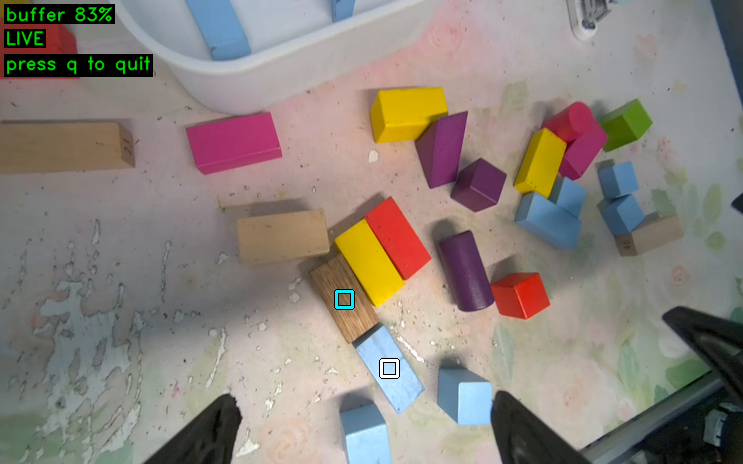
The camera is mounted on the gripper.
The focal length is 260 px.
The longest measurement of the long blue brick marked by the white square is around 6.3 cm.
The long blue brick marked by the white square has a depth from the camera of 19.9 cm.
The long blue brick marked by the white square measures 2.8 cm across.
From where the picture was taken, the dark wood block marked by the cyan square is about 19.4 cm away.
